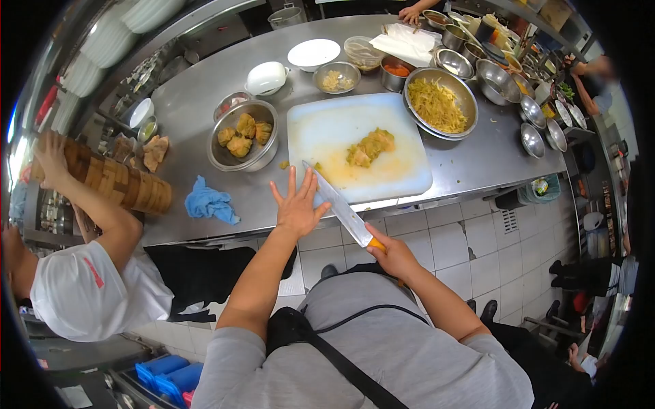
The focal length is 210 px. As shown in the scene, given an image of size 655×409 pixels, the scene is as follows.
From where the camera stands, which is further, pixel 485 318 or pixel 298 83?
pixel 485 318

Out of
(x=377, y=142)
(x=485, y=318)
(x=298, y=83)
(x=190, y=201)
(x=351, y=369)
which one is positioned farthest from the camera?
(x=485, y=318)

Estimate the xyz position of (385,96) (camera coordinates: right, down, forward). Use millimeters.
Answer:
(197, -354, 585)

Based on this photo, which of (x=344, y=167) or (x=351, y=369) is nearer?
(x=351, y=369)

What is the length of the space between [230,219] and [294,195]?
231 millimetres

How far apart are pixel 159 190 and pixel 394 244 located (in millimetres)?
819

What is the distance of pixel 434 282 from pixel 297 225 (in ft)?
1.111

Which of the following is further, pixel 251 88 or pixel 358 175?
pixel 251 88

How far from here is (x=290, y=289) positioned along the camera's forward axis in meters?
1.422

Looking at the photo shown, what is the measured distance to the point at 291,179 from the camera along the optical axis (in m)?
0.519

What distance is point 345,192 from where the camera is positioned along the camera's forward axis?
0.552 meters

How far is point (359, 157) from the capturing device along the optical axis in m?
0.547

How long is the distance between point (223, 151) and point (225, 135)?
0.172 ft

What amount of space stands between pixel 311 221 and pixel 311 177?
4.55 inches

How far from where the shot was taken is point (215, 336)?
256 mm

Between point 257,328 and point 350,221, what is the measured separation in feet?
1.100

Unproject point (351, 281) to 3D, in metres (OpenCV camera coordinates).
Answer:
(0.058, 0.154, 0.417)

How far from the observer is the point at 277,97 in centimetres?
67.9

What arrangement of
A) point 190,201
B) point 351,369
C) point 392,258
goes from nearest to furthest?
point 351,369 → point 392,258 → point 190,201

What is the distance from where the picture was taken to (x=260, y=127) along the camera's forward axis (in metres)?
0.572

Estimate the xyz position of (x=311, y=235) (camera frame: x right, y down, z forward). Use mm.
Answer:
(-85, 191, 1443)

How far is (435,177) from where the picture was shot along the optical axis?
55.8 cm

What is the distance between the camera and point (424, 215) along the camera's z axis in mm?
1377
